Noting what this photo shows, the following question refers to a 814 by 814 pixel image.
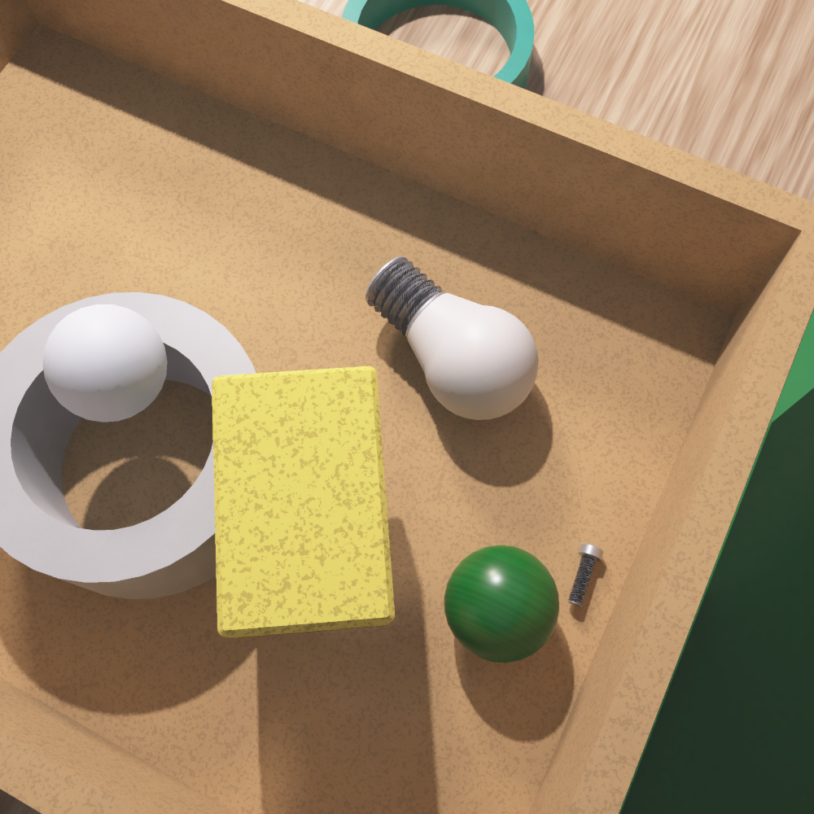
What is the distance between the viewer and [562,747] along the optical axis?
314mm

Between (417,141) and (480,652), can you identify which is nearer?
(480,652)

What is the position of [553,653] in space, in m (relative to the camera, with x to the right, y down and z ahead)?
(0.057, 0.096, 0.341)

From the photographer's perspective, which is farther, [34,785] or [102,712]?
[102,712]

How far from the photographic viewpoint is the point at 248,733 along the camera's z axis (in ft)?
1.09

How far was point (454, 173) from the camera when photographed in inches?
15.41

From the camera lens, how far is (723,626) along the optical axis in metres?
1.12

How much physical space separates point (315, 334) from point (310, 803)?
190 mm

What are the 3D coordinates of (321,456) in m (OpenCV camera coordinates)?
(-0.028, 0.016, 0.288)

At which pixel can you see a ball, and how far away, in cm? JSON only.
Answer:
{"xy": [104, 363], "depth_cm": 29.8}

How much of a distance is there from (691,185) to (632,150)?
2.6cm

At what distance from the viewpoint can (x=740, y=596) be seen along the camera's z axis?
3.622 ft

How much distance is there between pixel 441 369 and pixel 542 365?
0.06m

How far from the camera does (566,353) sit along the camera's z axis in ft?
1.25

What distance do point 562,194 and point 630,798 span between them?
1040 mm

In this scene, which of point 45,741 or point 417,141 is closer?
point 45,741

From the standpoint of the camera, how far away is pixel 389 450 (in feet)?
1.21

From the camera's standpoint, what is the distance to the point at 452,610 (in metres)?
0.32
